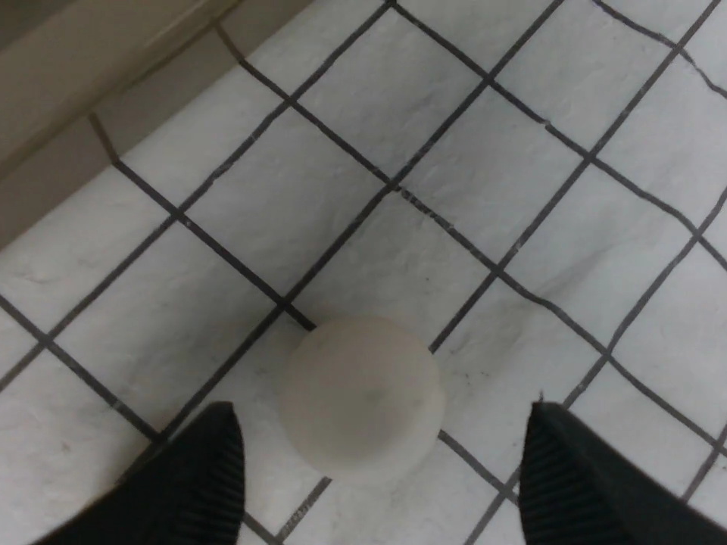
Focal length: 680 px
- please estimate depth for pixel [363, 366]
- 154 mm.
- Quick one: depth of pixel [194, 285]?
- 187 mm.
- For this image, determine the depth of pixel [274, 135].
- 202 mm.
